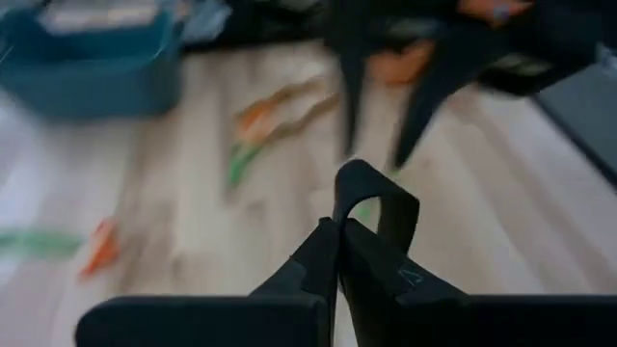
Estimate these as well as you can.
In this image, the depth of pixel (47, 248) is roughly 0.280 m.
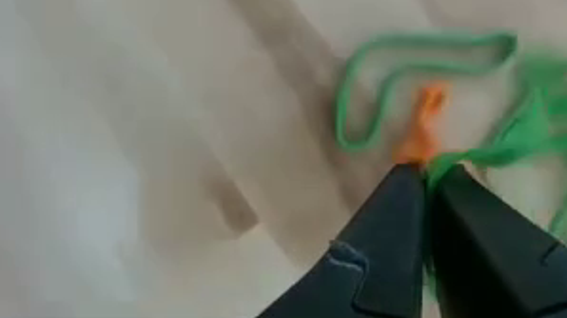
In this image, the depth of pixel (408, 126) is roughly 0.210 m.
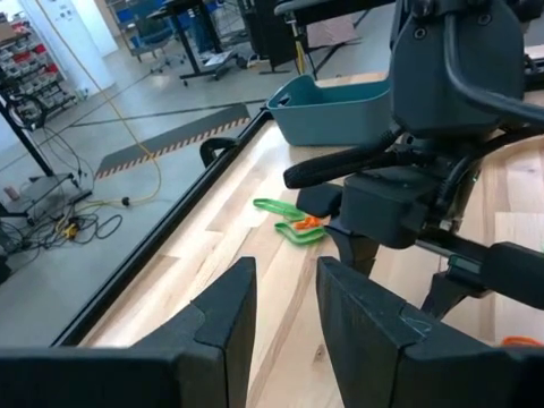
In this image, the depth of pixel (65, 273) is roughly 2.114 m.
